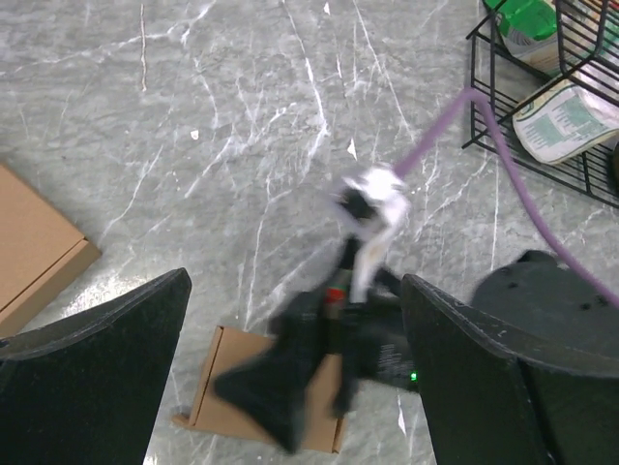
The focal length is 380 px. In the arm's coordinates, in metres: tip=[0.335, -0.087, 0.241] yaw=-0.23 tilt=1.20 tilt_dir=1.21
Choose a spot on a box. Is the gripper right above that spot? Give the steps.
Box: at (233, 346)
Spot straight below the gripper: (224, 320)
Offset right in the picture: about 0.006 m
Offset up in the picture: about -0.023 m
Picture right, in the arm's axes = (cos(yaw), sin(yaw)) = (cos(-0.23), sin(-0.23)) = (0.974, -0.228)
Picture up, in the arm's axes = (-sin(yaw), cos(yaw)) = (0.228, 0.974)
Move = offset right * picture right + offset up * picture up = 0.006 * (0.974, -0.228) + (-0.023) * (0.228, 0.974) = (0.001, -0.024) m
New position = tip + move = (0.335, -0.087) + (0.001, -0.024) = (0.336, -0.111) m
Length of the move = sqrt(0.001^2 + (-0.024)^2) = 0.024 m
Lined up (within 0.02 m)? 0.024 >= 0.02, so no
